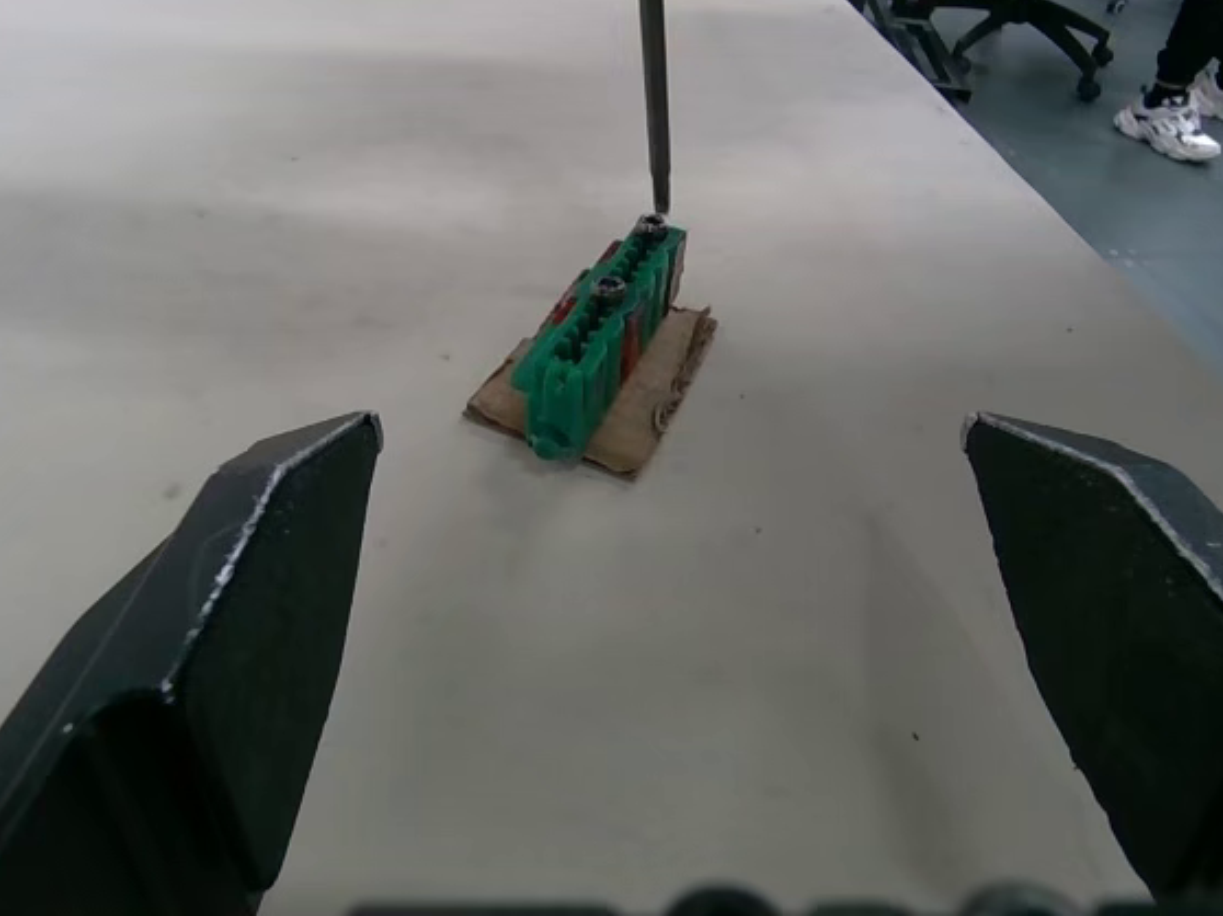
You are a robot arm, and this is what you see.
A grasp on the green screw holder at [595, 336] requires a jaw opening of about 0.6 inches.
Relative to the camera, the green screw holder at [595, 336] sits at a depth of 4.7 inches.
